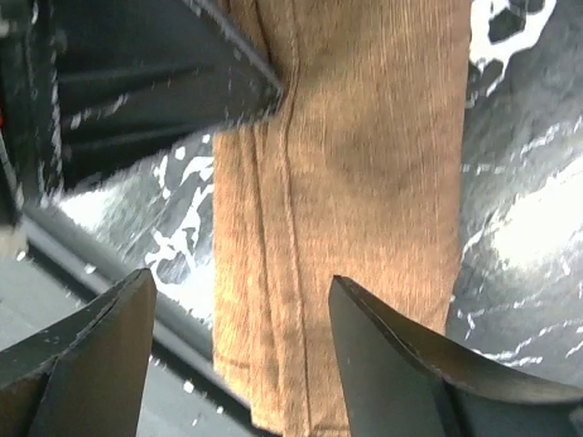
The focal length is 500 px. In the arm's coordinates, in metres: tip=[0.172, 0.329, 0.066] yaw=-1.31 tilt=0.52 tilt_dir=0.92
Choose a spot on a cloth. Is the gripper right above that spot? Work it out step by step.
Cloth: at (340, 186)
Going straight down, the gripper lands at: (270, 232)
Gap right in the image ≈ 0.023 m
Gap up in the image ≈ 0.022 m
Image right, in the arm's axes = (cos(yaw), sin(yaw)) = (cos(-1.31), sin(-1.31)) = (0.258, -0.966)
Image up, in the arm's axes = (-sin(yaw), cos(yaw)) = (0.966, 0.258)
Move = gap right * image right + gap up * image up = 0.023 * (0.258, -0.966) + 0.022 * (0.966, 0.258) = (0.027, -0.017) m
New position = tip + move = (0.172, 0.329) + (0.027, -0.017) = (0.199, 0.312) m
Length of the move = sqrt(0.027^2 + (-0.017)^2) = 0.032 m
Lined up (within 0.02 m)? 0.032 >= 0.02, so no
